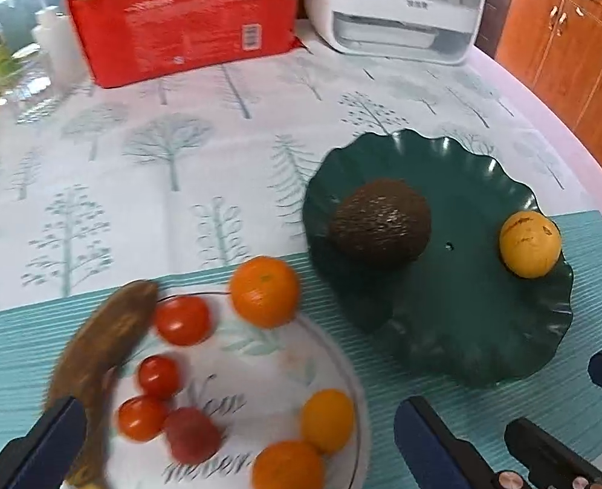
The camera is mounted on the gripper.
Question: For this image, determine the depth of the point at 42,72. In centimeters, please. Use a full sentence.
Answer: Along the camera's viewing axis, the point at 42,72 is 36.1 cm out.

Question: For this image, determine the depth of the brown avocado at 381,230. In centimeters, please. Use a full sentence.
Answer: Along the camera's viewing axis, the brown avocado at 381,230 is 23.5 cm out.

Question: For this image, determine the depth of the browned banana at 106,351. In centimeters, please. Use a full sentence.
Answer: Along the camera's viewing axis, the browned banana at 106,351 is 19.2 cm out.

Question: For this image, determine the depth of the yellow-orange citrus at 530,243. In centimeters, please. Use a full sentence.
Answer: Along the camera's viewing axis, the yellow-orange citrus at 530,243 is 24.7 cm out.

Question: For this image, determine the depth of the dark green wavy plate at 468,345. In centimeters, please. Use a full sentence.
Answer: Along the camera's viewing axis, the dark green wavy plate at 468,345 is 23.2 cm out.

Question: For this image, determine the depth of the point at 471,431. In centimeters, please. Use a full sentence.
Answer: Along the camera's viewing axis, the point at 471,431 is 20.7 cm out.

